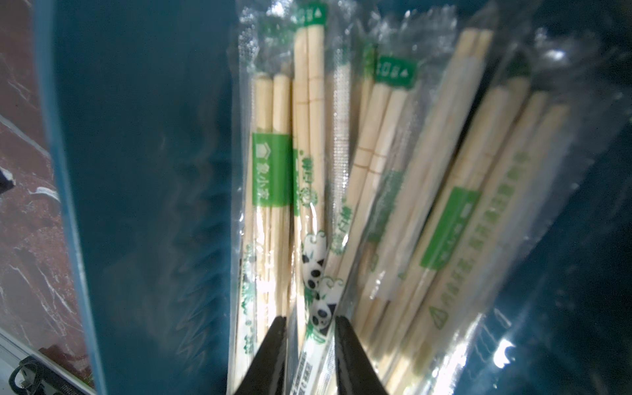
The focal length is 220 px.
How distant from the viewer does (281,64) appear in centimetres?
7.6

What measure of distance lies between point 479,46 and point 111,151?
103mm

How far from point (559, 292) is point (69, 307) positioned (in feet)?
1.23

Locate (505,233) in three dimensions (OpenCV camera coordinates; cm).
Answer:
(5.9, 1.0, 6.7)

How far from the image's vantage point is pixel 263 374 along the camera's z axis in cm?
6.5

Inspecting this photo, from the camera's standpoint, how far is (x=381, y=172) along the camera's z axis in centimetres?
7.5

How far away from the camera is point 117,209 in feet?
0.22

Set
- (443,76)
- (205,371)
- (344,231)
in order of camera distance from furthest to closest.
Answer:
(205,371) > (344,231) > (443,76)

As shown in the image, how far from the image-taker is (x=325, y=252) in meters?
0.09

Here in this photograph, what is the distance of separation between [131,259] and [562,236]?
14.7 cm

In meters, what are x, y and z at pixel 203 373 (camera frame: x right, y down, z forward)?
(-0.065, 0.100, 0.137)

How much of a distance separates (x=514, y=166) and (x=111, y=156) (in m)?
0.11

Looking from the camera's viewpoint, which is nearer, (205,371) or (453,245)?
(453,245)

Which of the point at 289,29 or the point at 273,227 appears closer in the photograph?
the point at 289,29

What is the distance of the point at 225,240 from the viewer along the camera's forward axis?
0.12 m

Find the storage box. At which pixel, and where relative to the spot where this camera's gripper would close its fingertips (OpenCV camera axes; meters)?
[137, 170], offset (-0.055, -0.059, -0.025)

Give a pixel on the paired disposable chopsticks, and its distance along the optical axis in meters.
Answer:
(303, 102), 0.077 meters

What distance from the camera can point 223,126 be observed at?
95 mm

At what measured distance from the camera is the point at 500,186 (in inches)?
2.54
